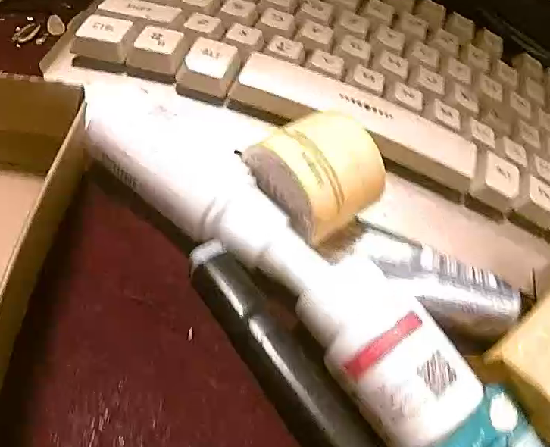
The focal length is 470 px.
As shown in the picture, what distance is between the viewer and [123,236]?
0.153 metres

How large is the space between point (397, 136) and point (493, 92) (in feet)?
0.260

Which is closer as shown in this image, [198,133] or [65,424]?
[65,424]

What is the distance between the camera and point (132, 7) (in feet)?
0.626

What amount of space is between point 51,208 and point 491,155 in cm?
17.5

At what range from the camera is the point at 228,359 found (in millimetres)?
136

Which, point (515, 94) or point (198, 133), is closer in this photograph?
point (198, 133)

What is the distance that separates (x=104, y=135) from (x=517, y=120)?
0.627 feet

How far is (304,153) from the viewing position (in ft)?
0.467

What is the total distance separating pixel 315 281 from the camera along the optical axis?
0.138 metres

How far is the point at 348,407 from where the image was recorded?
4.87 inches

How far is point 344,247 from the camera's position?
6.36 inches

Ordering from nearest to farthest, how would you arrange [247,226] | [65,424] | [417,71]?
[65,424]
[247,226]
[417,71]

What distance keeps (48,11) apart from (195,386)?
233mm

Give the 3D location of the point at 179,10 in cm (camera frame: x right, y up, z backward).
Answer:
(-4.3, 9.9, -19.5)

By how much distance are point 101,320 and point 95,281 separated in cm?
1.4

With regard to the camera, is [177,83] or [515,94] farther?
[515,94]

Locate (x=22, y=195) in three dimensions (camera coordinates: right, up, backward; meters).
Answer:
(-0.091, 0.015, -0.152)

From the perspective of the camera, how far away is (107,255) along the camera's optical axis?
14.7cm

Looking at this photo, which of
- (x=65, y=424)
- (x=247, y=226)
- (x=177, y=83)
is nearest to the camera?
(x=65, y=424)

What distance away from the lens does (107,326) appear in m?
0.133

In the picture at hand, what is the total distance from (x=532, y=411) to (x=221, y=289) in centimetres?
11.0

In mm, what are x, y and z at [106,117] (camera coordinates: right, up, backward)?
(-57, 39, -150)
